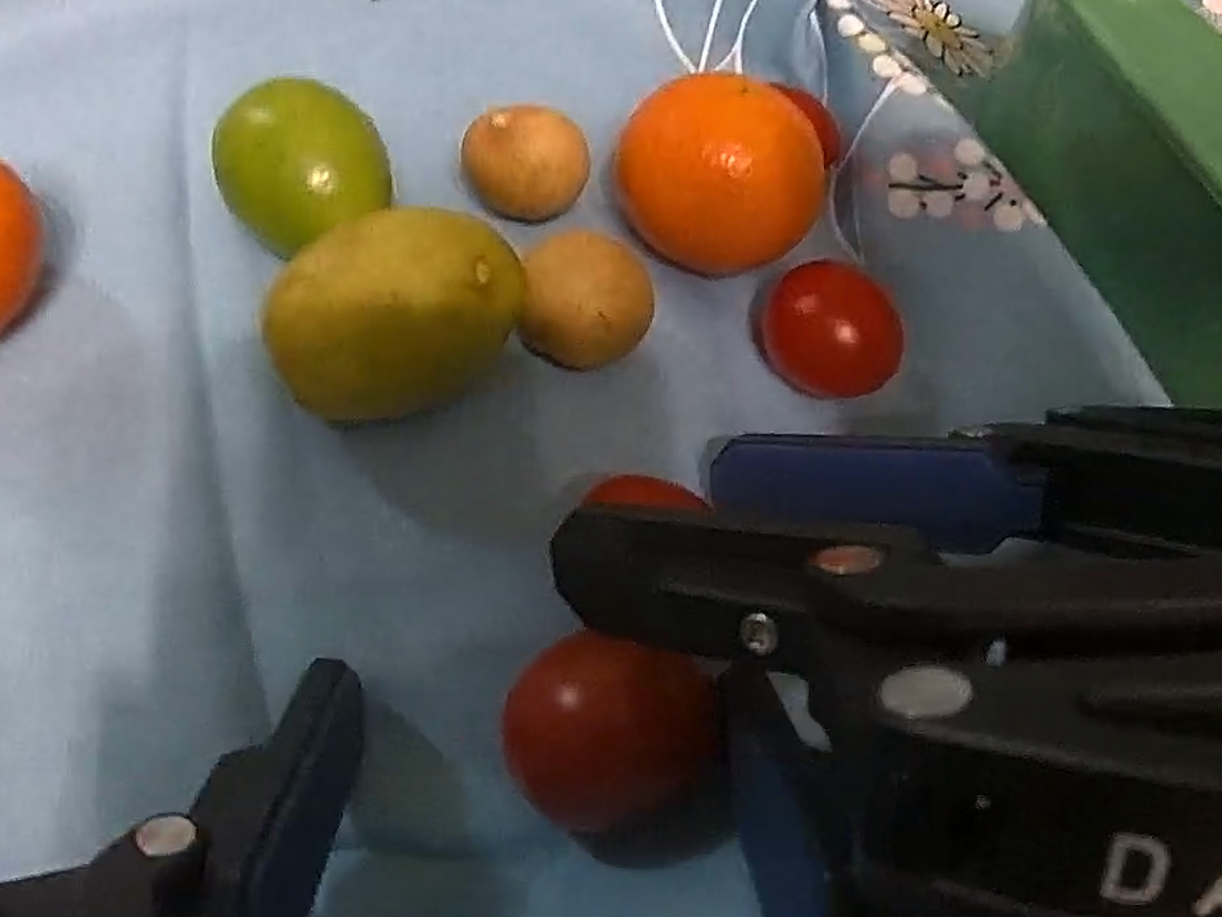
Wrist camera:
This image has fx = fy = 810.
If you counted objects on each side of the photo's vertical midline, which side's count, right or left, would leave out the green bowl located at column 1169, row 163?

Left

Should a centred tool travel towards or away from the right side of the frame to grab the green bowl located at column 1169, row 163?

Towards

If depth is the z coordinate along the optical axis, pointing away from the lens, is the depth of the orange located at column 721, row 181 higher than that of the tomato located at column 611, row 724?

Yes

